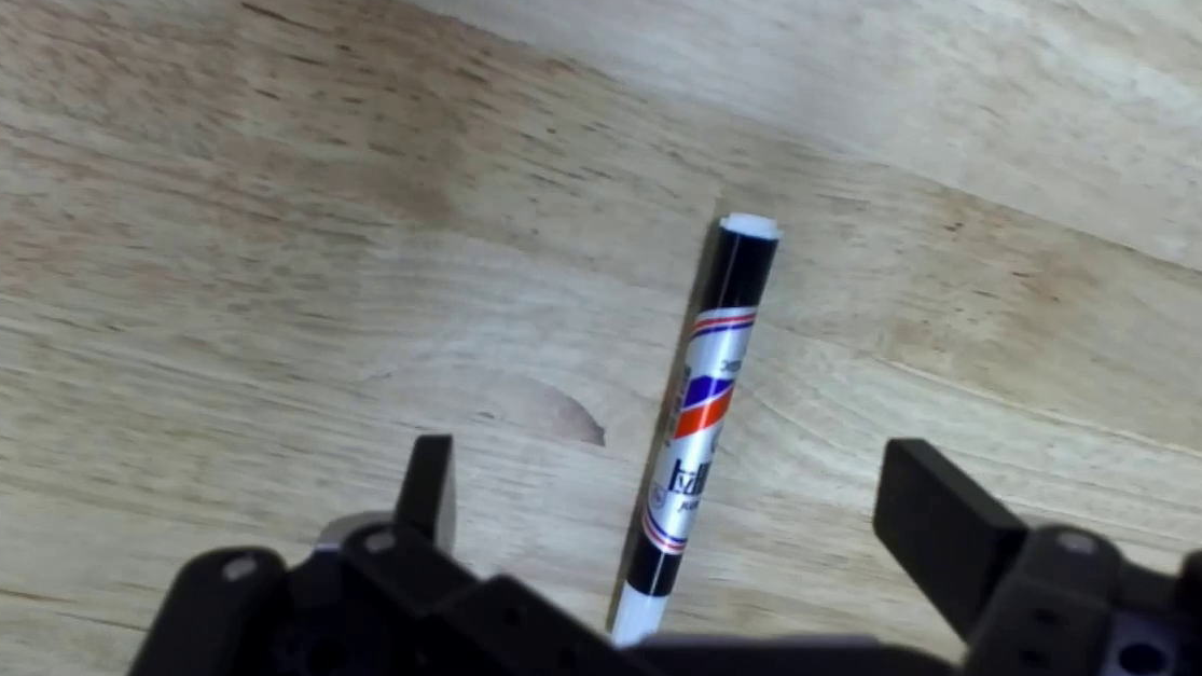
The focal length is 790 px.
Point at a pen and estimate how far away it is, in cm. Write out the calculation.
Position in the image: (746, 240)
Opposite edges: (667, 424), (717, 439)
Size in pixels = sqrt((717 - 667)^2 + (439 - 424)^2) = 52 px
Actual size: about 1.5 cm
Depth = focal length * actual size / size in pixels = 790 * 1.5 / 52 = 22.8 cm
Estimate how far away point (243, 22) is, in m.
0.20
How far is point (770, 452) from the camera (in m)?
0.25
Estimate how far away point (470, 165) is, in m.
0.21
